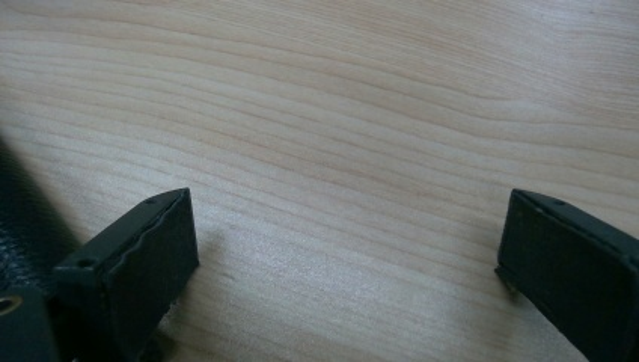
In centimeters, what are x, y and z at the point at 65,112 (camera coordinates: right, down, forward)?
(-9.5, -2.6, 12.2)

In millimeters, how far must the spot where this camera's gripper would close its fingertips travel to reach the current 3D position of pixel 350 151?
17

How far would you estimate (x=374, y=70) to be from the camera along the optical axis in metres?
0.131

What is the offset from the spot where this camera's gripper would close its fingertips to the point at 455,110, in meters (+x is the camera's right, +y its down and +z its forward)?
(0.042, -0.032, 0.009)

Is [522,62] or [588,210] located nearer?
[588,210]

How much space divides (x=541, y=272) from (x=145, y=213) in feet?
0.286

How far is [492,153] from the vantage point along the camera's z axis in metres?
0.113

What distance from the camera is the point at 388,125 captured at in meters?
0.118

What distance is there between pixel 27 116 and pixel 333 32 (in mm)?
123

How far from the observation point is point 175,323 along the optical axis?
8.9cm

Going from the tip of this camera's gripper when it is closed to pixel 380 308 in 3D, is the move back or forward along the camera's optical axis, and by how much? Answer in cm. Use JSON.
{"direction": "back", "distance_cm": 2.2}

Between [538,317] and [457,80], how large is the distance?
3.40 inches

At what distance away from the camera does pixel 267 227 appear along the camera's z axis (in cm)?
10.1

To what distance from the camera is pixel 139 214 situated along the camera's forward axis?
0.224 feet

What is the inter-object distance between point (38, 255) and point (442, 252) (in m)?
0.104

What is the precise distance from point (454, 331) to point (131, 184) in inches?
4.24

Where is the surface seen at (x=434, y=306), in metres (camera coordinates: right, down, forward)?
(0.032, 0.035, 0.090)

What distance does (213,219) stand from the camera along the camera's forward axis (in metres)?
0.102

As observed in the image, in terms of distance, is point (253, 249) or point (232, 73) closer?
point (253, 249)

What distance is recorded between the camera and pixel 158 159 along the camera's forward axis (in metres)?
0.112

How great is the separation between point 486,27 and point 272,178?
11.6 cm

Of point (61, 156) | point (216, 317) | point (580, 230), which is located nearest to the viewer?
point (580, 230)

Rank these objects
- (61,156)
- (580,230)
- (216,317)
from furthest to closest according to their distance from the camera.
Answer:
(61,156) > (216,317) > (580,230)

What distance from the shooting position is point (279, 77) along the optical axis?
0.129 meters

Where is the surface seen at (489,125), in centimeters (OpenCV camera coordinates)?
(6.2, -2.0, 11.8)

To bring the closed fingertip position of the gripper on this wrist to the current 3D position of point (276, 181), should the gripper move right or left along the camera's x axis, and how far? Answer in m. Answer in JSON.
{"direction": "left", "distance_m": 0.023}
